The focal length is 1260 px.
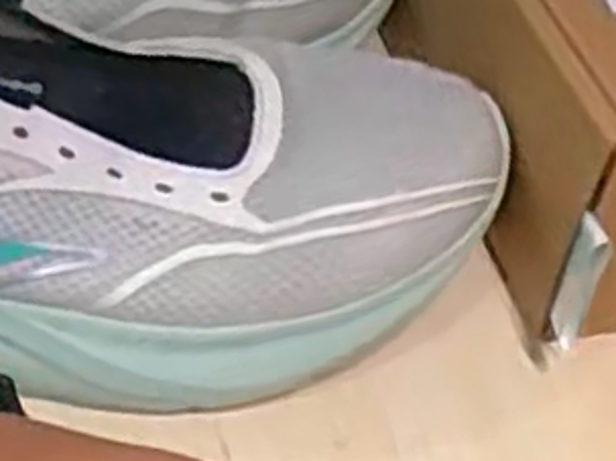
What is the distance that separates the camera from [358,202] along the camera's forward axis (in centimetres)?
37.7

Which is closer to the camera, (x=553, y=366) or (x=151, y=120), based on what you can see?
(x=151, y=120)

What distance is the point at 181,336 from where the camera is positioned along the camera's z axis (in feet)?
1.21

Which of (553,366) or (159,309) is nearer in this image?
(159,309)

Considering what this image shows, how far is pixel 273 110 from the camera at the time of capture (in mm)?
394

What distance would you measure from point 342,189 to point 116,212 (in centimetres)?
6.7

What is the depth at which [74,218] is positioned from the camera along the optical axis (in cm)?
35.7

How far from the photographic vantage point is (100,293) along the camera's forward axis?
0.36m

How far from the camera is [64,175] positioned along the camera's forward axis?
356 millimetres

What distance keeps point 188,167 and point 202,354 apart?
0.06 metres

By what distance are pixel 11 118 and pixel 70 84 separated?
0.03 m

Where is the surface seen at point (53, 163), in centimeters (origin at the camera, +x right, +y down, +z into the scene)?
(-7.2, -1.9, 35.4)

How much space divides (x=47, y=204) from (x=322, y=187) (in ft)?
0.27

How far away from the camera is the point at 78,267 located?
355mm

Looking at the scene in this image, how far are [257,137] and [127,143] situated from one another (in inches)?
1.63

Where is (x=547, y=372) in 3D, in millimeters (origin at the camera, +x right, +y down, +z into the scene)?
(74, 45, 415)

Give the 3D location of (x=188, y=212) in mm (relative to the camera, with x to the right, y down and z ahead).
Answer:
(-36, -6, 373)

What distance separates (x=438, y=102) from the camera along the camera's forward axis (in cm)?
40.3

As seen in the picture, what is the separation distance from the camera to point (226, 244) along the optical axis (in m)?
0.37

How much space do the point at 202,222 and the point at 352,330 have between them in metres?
0.06
